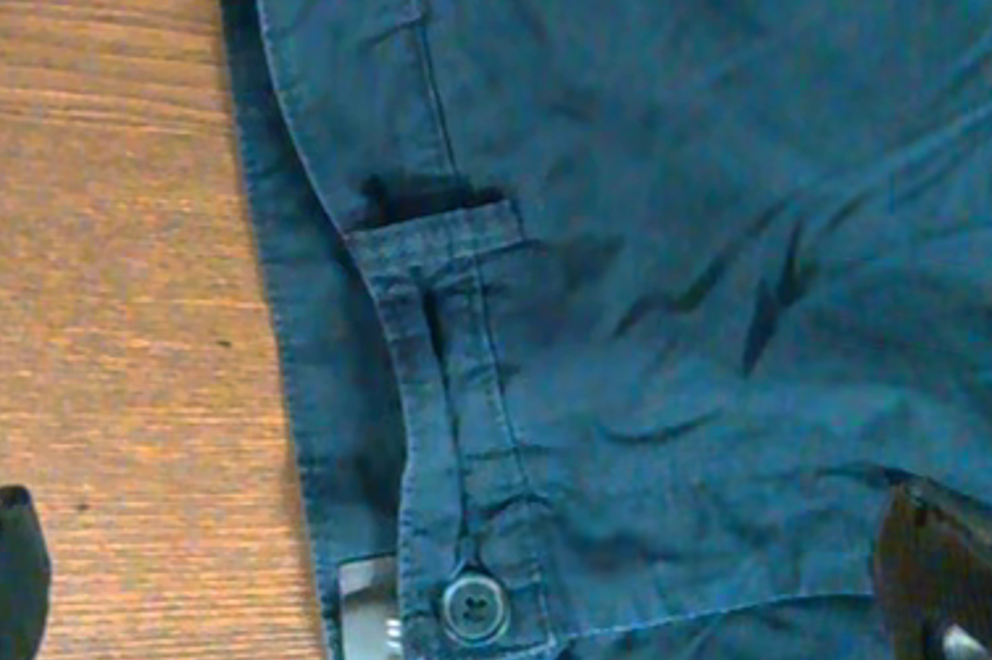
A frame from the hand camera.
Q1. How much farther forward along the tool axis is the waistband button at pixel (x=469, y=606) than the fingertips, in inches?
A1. Roughly 3.4 inches ahead of the tips.

